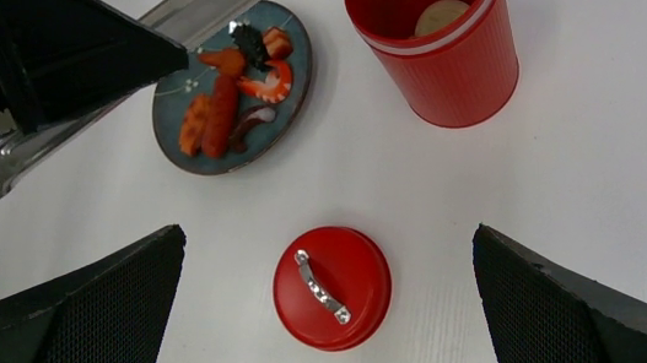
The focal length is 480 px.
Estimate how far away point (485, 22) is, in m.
0.310
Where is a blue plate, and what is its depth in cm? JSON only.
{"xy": [177, 88], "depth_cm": 57.4}
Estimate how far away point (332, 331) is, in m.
0.399
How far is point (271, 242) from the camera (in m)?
0.474
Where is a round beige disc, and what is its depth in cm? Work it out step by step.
Pixel: (441, 14)
Endpoints: (415, 29), (462, 1)
Span in pixels = sqrt((462 - 415)**2 + (29 - 1)**2) = 55 px
True span ~ 4.4 cm
Depth = focal length * true span / span in pixels = 480 * 4.4 / 55 = 38.4 cm
